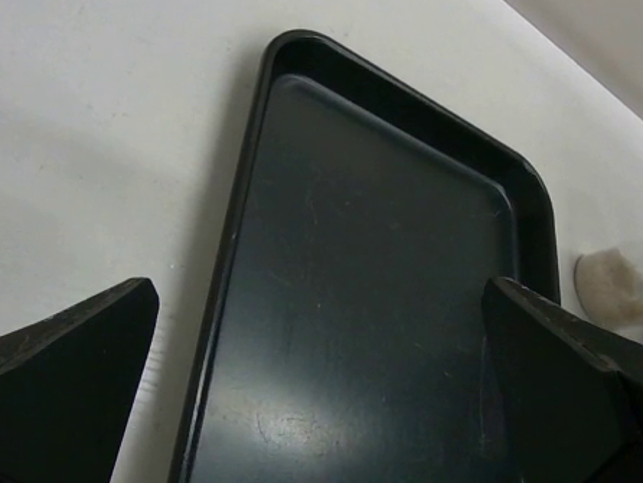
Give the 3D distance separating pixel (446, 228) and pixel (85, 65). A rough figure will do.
0.23 m
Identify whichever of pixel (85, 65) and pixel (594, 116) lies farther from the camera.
Pixel (594, 116)
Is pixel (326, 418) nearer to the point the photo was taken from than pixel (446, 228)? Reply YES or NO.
YES
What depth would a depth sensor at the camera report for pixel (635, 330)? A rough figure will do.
0.41 m
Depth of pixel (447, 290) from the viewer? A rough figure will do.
0.35 m
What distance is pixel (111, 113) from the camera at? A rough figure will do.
0.26 m
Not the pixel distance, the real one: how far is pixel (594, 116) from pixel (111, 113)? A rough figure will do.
0.47 m
